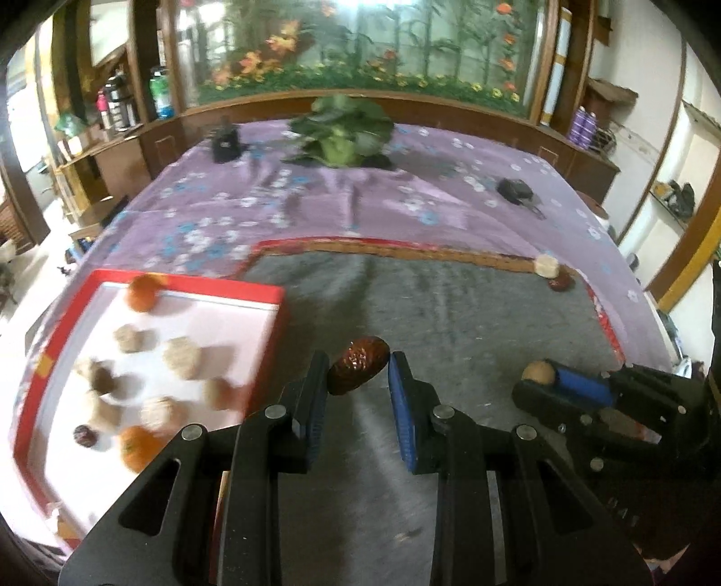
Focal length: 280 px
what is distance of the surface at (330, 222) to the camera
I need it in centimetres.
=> About 30.6 cm.
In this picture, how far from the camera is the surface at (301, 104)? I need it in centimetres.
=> About 102.6 cm.
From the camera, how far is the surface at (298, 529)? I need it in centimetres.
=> About 11.7 cm.
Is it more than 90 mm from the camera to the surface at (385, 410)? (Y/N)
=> Y.
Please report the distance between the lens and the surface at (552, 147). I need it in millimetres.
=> About 1021 mm.
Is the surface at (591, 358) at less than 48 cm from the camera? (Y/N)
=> Y.
